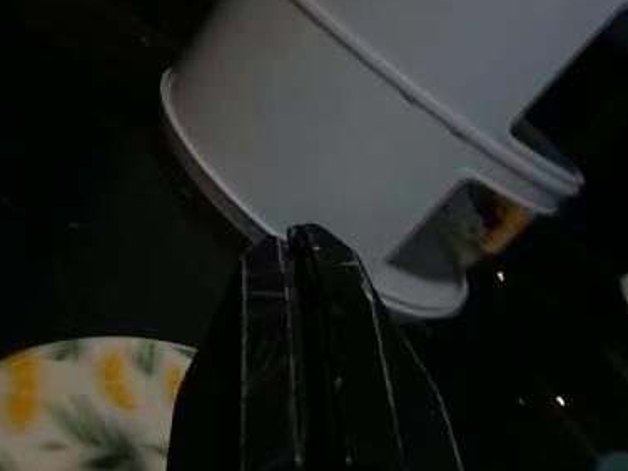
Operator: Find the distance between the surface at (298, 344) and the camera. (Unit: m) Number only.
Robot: 0.080
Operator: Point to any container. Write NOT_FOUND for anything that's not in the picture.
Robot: (440, 64)
